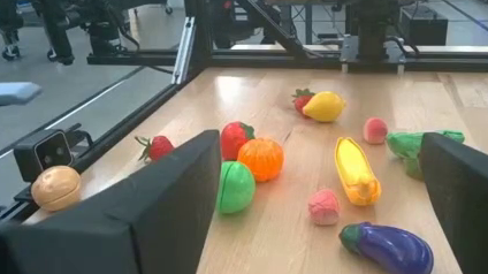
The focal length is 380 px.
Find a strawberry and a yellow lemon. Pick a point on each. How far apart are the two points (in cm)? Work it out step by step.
Strawberry: pixel (303, 96), depth ≈ 56.3 cm
Yellow lemon: pixel (323, 108), depth ≈ 53.0 cm
Difference in the image plane ≈ 3.3 cm
Depth difference = 56.3 − 53.0 = 3.3 cm
Distance = √(difference in the image plane² + depth difference²) = √(3.3² + 3.3²) = 4.7 cm
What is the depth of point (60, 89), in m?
3.001
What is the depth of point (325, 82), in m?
0.706
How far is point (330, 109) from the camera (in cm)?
53.0
